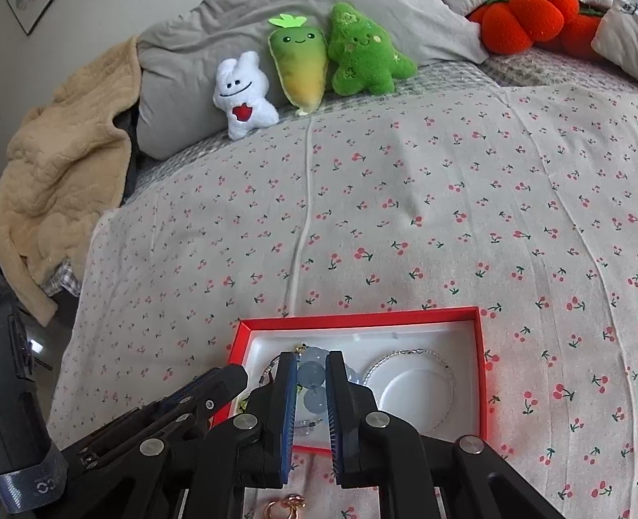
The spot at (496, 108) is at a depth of 33.1cm.
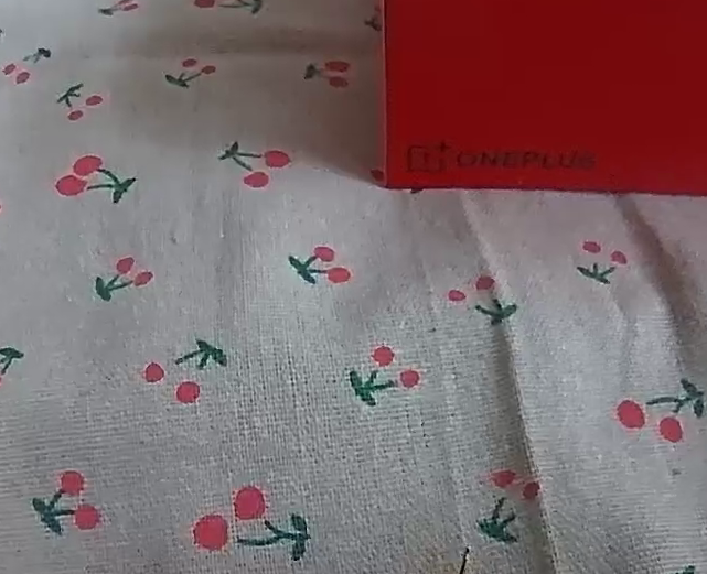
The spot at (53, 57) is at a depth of 20.8cm.
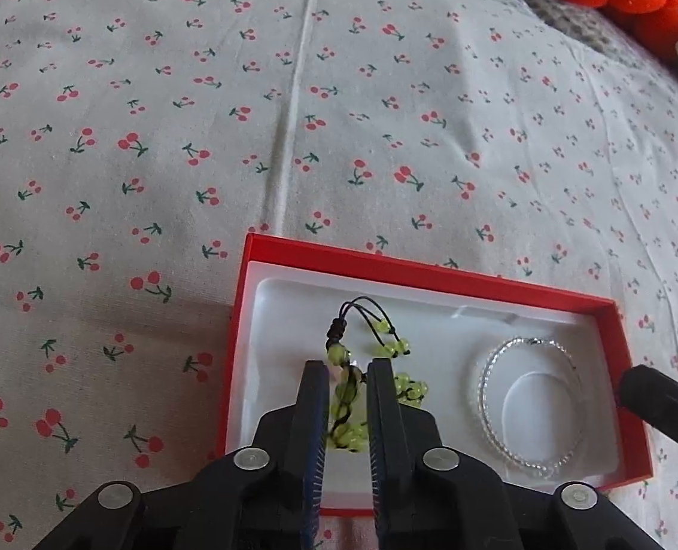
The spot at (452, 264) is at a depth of 23.7cm.
